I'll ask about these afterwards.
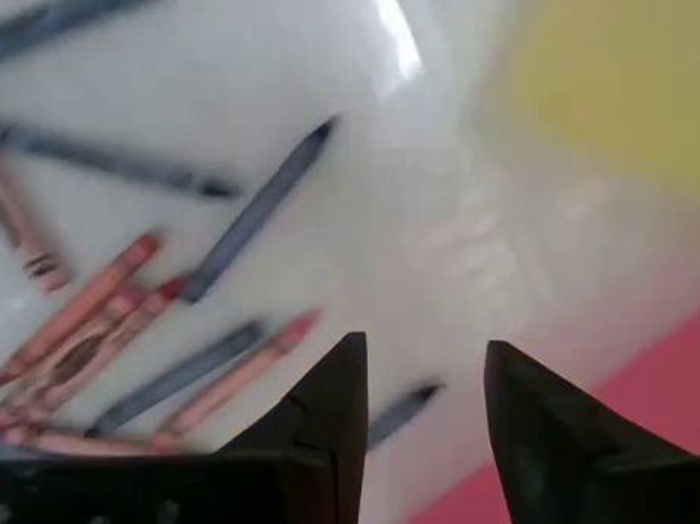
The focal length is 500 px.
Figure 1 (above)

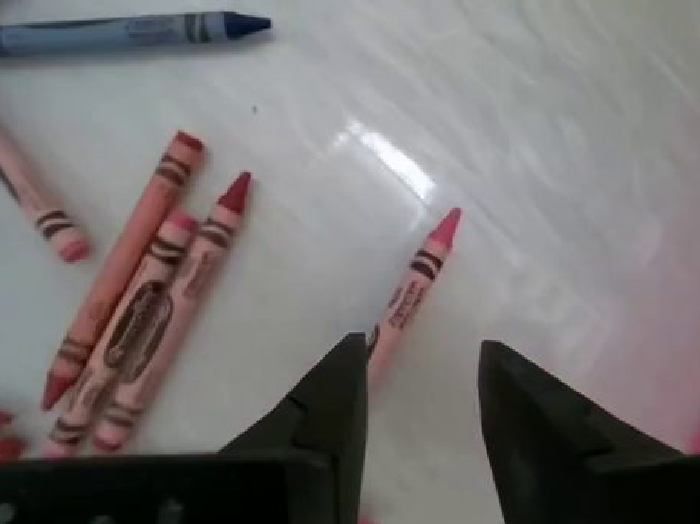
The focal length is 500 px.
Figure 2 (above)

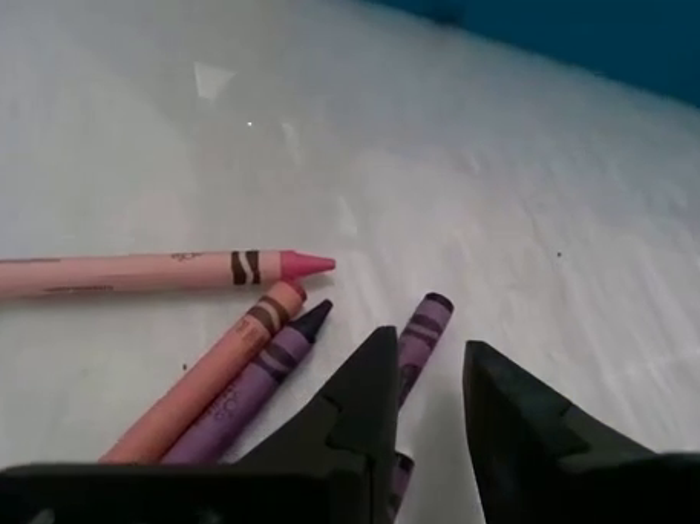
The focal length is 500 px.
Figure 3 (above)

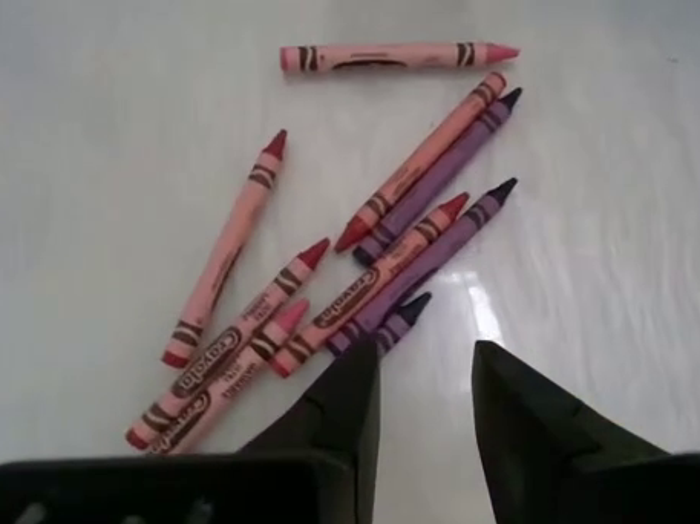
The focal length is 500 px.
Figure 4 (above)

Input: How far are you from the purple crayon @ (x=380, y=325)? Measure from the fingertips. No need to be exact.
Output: 63 mm.
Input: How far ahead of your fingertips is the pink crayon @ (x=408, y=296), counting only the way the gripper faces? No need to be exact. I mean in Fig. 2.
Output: 29 mm.
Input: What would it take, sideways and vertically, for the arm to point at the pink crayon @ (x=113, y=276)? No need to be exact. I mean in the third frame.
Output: 67 mm to the left; 19 mm up.
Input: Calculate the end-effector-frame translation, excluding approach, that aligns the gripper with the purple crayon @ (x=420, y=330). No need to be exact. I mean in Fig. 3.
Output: 1 mm to the left; 4 mm up.
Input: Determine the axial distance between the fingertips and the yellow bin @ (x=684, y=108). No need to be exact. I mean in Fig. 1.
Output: 104 mm.
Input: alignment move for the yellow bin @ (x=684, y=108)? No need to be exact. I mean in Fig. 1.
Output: 106 mm to the right; 50 mm up.
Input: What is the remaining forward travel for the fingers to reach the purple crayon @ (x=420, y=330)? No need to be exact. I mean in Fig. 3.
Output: 7 mm.
